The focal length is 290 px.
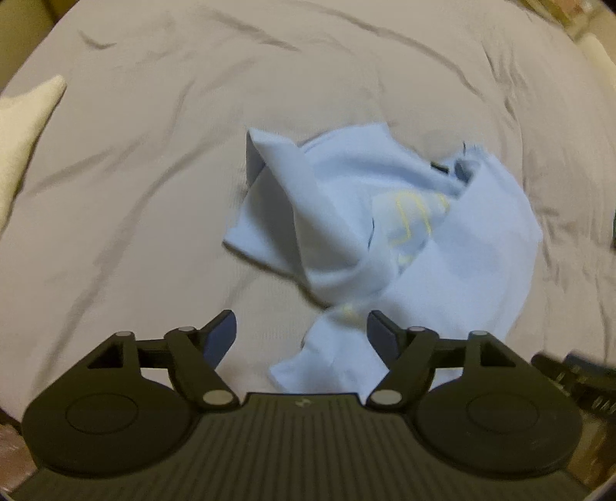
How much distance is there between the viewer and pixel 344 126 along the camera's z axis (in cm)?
37.6

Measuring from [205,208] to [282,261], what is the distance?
11.3cm

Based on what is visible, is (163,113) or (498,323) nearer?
(498,323)

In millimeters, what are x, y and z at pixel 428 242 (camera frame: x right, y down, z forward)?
(138, -9, 301)

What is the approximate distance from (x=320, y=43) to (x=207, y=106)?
240 millimetres

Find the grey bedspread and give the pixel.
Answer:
(154, 174)

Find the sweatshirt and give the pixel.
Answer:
(385, 231)

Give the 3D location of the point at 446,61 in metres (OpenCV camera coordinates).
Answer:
(0.293, -0.392, 0.445)

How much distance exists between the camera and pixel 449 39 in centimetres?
46.9

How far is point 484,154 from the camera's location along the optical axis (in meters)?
0.37

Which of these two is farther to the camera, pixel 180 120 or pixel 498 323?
pixel 180 120

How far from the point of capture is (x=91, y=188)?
0.30m

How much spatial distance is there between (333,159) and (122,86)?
0.37 metres

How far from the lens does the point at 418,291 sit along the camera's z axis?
0.25 meters

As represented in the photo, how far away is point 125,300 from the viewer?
27.4 centimetres

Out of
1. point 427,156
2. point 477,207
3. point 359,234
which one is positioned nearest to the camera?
point 359,234

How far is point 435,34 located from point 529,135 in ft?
1.01

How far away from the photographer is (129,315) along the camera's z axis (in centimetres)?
27.0

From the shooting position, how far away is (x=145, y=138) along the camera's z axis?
324mm
